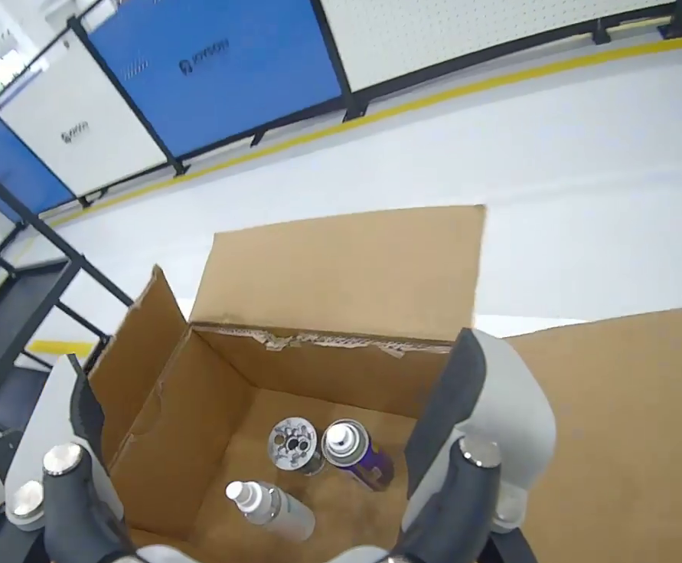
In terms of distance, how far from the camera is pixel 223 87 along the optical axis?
2.34 metres

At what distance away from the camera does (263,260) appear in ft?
1.29

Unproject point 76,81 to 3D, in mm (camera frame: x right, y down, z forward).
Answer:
(-1842, -1412, 2391)

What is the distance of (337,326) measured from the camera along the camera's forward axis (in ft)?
1.05

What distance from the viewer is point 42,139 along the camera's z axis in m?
2.83

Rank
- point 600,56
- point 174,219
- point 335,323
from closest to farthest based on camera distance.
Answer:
1. point 335,323
2. point 600,56
3. point 174,219

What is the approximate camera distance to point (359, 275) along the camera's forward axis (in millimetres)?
335

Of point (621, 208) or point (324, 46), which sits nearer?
point (621, 208)

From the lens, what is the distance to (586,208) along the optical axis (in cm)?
131.7

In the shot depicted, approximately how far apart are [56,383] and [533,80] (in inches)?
89.50

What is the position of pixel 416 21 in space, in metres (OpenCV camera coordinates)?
(0.364, -1.265, 1.953)

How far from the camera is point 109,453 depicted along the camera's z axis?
1.046 ft

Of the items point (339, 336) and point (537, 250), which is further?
point (537, 250)

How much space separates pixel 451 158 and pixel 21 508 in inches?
73.03

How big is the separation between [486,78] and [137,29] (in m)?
2.00

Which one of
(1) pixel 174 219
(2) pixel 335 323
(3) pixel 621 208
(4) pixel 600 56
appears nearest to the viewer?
(2) pixel 335 323

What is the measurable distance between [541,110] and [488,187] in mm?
501

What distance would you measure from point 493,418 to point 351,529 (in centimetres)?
35.5

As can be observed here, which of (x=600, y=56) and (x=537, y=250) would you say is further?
(x=600, y=56)

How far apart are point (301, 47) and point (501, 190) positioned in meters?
1.38

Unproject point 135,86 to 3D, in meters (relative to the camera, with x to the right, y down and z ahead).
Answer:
(-1.399, -1.323, 2.401)

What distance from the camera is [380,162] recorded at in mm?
1930

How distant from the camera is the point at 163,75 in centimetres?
231.9
